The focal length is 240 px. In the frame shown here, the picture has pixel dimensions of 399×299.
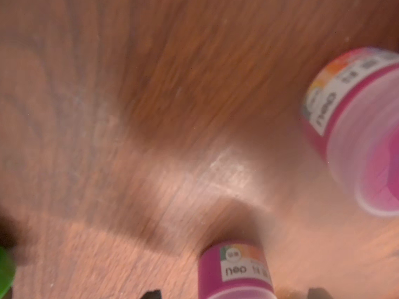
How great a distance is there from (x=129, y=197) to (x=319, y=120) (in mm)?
70

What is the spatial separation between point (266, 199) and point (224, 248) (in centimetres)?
2.9

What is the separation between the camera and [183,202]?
0.309 ft

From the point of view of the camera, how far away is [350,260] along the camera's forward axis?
4.64 inches

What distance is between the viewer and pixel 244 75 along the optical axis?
0.069m

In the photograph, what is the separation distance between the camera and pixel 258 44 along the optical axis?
0.064 m

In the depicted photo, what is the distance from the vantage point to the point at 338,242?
0.109 meters

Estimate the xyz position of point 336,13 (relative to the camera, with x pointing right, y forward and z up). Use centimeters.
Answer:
(3.7, 6.0, 3.4)

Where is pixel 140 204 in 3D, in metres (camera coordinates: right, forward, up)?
(-0.022, 0.094, -0.020)

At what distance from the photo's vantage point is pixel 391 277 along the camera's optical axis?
13.0cm

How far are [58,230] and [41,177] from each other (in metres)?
0.025

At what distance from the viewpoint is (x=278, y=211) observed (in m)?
0.098

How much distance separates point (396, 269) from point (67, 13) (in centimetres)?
19.2

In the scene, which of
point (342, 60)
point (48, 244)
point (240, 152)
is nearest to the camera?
point (342, 60)

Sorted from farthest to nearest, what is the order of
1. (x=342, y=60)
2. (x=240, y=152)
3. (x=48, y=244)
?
(x=48, y=244) → (x=240, y=152) → (x=342, y=60)

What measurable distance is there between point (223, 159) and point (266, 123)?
0.019 m

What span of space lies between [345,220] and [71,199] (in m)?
0.116

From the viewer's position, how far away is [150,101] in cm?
7.3

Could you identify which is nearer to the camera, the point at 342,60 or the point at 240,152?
the point at 342,60

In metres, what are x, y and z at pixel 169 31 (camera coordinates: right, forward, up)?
(-0.007, 0.064, 0.028)

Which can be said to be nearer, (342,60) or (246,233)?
(342,60)

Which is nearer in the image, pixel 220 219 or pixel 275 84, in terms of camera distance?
pixel 275 84

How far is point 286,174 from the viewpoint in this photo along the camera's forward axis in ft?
0.286
